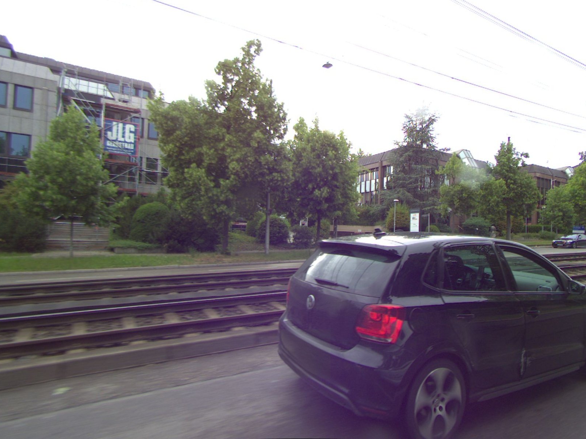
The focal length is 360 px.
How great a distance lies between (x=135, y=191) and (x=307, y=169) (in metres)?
14.3

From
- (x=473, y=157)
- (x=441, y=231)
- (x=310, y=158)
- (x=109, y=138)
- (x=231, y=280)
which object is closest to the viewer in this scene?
(x=231, y=280)

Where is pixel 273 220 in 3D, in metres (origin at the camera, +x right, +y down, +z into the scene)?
(-1.52, 0.05, 28.06)

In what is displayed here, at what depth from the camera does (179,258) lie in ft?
60.6

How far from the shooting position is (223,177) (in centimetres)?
1895

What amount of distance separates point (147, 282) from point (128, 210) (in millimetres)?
16946

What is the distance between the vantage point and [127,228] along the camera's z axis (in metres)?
23.3

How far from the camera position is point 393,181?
43.3m

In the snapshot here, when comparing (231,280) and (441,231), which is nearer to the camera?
(231,280)

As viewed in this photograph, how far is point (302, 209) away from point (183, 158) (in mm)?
7661

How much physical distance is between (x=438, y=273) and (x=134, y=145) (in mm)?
29499

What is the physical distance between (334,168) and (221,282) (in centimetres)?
1363

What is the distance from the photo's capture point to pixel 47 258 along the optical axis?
1669 cm

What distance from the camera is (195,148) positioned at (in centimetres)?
1912

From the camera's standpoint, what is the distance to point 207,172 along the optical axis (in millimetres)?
19333

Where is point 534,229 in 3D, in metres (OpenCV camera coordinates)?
(38.93, 1.63, 56.85)

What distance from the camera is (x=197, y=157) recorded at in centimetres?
1962

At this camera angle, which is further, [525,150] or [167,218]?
[525,150]

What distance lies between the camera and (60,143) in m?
15.9

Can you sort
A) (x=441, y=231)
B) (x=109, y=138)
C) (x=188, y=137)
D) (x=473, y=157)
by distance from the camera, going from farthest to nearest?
(x=473, y=157)
(x=441, y=231)
(x=109, y=138)
(x=188, y=137)

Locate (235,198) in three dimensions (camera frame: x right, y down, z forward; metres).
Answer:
(-3.14, -1.09, 19.78)

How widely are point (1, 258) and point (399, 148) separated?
40939 mm

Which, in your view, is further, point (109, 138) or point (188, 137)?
point (109, 138)
